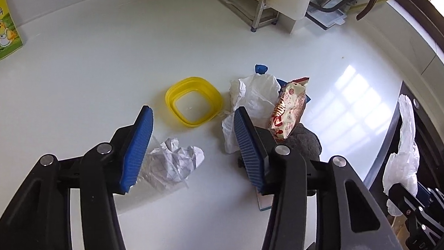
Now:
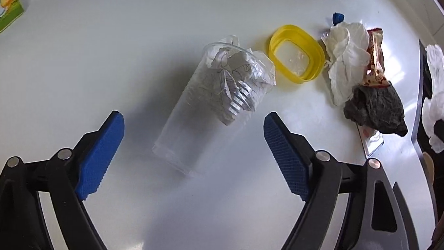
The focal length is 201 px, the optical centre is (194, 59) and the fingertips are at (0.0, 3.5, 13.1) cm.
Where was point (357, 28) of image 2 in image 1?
[265, 80]
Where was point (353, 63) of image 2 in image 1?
[254, 115]
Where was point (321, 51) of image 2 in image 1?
[221, 102]
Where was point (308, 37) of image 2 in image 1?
[213, 88]
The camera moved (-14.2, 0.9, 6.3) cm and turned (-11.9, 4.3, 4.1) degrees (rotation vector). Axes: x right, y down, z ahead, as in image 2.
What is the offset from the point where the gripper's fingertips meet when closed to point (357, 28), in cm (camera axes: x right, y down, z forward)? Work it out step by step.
Same point in image 1: (265, 80)
Lens distortion: too large to triangulate
Depth by eye ≈ 20.2 cm
Right of the camera ≈ 21.8 cm
Down from the camera ≈ -4.2 cm
Offset = (right, down, depth) - fingertips = (21.8, -4.2, 20.2) - (0.0, 3.5, 13.1) = (21.8, -7.7, 7.1) cm
Would closing now pinch that exact spot? no
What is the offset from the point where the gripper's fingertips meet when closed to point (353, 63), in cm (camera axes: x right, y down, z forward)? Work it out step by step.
Same point in image 1: (254, 115)
Lens distortion: too large to triangulate
Depth by eye ≈ 19.7 cm
Right of the camera ≈ 20.3 cm
Down from the camera ≈ 0.5 cm
Offset = (right, down, depth) - fingertips = (20.3, 0.5, 19.7) - (0.0, 3.5, 13.1) = (20.3, -3.0, 6.6) cm
Would closing now pinch that exact spot? no
